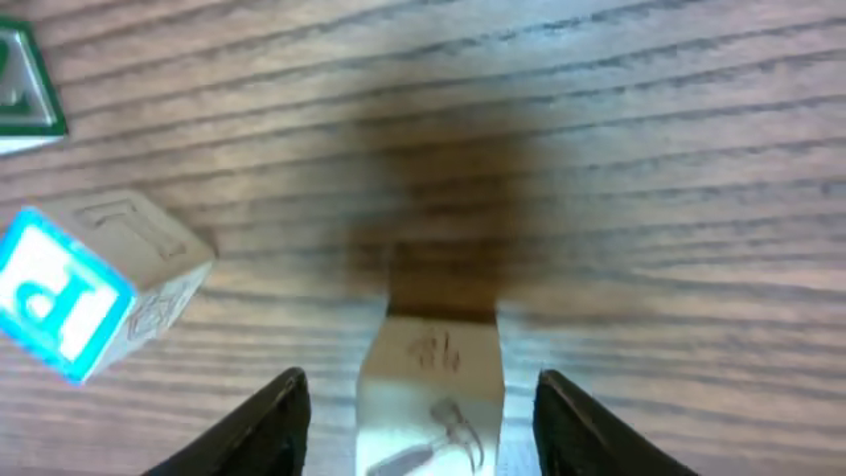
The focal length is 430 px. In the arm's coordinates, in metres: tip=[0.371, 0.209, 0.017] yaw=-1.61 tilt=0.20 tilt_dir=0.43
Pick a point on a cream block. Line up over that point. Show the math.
Cream block: pixel (432, 396)
Going straight down, the gripper lands at: (418, 393)
Error right in the picture ≈ 0.004 m
Error up in the picture ≈ 0.006 m
Picture right, in the arm's axes = (cos(yaw), sin(yaw)) = (cos(-1.61), sin(-1.61)) = (-0.039, -0.999)
Picture up, in the arm's axes = (-sin(yaw), cos(yaw)) = (0.999, -0.039)
Move = error right × picture right + error up × picture up = 0.004 × (-0.039, -0.999) + 0.006 × (0.999, -0.039) = (0.006, -0.004) m
New position = tip + move = (0.371, 0.209) + (0.006, -0.004) = (0.377, 0.205) m
Distance to move = √(0.006² + (-0.004)²) = 0.007 m
Lined up already (within 0.02 m)? 0.007 < 0.02, so yes
